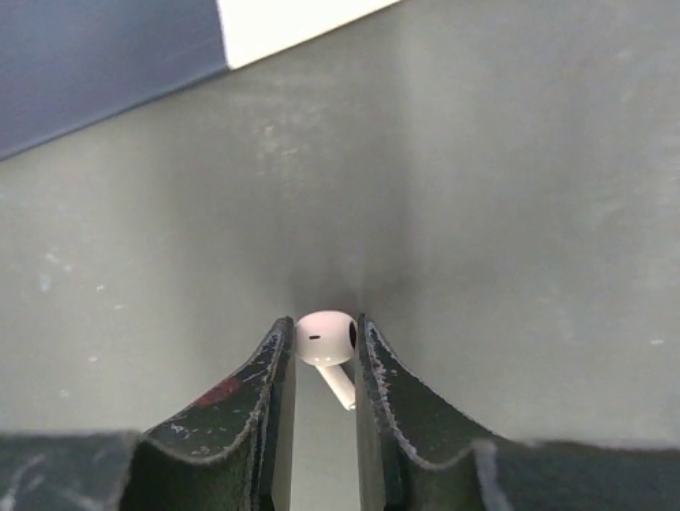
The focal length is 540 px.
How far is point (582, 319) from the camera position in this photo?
0.447 ft

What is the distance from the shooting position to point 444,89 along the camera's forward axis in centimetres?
13.0

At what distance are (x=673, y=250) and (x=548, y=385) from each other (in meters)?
0.047

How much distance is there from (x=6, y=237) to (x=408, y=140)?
0.473 feet

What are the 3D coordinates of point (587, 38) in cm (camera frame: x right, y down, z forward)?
(5.5, -4.8, 11.8)

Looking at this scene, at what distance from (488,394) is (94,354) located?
0.440ft

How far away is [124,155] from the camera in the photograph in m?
0.162

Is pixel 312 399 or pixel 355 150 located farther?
pixel 312 399

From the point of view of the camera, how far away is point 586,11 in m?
0.117

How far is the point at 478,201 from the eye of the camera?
0.135m

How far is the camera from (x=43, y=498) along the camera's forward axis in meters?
0.031

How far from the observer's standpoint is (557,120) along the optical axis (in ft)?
0.410

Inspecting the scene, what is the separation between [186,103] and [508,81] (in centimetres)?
8.7

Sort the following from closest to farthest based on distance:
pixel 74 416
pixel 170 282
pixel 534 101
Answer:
pixel 534 101 < pixel 170 282 < pixel 74 416

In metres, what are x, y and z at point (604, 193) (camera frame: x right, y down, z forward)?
(0.063, -0.015, 0.126)

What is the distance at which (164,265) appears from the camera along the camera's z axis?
16.9cm

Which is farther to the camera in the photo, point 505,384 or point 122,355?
point 122,355

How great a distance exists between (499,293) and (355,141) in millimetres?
55

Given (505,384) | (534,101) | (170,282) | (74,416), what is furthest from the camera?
(74,416)

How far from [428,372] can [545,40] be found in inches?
3.58

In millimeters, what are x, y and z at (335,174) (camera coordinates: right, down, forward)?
(-1, -22, 144)

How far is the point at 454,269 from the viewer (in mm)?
142

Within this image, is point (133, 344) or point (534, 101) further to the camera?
point (133, 344)
